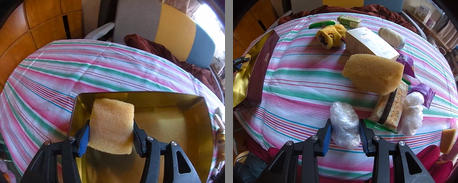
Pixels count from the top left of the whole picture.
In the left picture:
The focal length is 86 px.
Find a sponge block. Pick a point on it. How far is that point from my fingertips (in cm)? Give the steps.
Where the fingertips would meet: pixel (110, 120), depth ≈ 13.1 cm
Sponge block: pixel (111, 127), depth ≈ 9.5 cm
Forward = object depth - fingertip depth = 9.5 - 13.1 = -3.6 cm
Right of the fingertips ≈ 0.2 cm
Down from the fingertips ≈ -0.2 cm
Straight-line distance = sqrt(forward^2 + right^2 + down^2) = sqrt((-3.6)^2 + 0.2^2 + (-0.2)^2) = 3.6 cm
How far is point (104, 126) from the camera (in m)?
0.096
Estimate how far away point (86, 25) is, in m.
0.821
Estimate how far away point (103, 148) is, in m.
0.089
